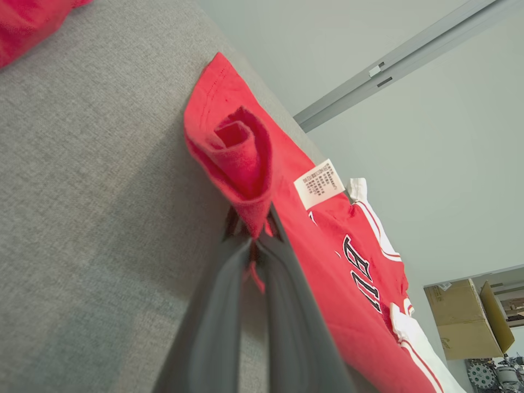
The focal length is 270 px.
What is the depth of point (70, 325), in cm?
9.7
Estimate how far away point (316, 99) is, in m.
0.65
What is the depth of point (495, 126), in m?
0.62
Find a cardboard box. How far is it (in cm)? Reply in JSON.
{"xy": [476, 334], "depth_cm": 97.6}
